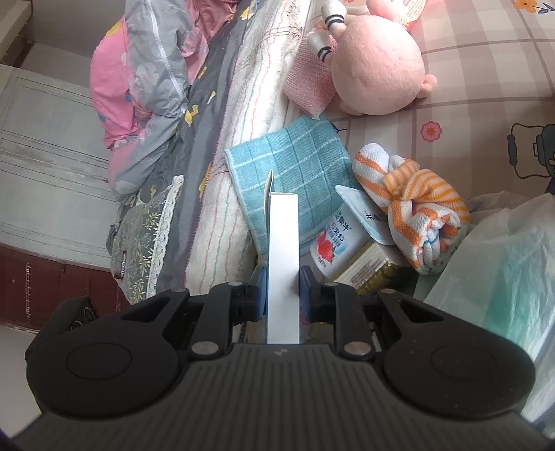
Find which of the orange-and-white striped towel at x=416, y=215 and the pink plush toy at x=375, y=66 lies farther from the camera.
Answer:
The pink plush toy sits farther back.
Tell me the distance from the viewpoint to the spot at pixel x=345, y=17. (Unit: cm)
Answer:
21.7 centimeters or so.
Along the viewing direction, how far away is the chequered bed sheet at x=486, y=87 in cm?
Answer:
It's 16.2 centimeters away.
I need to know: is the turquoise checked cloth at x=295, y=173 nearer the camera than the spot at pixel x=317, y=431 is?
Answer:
No.
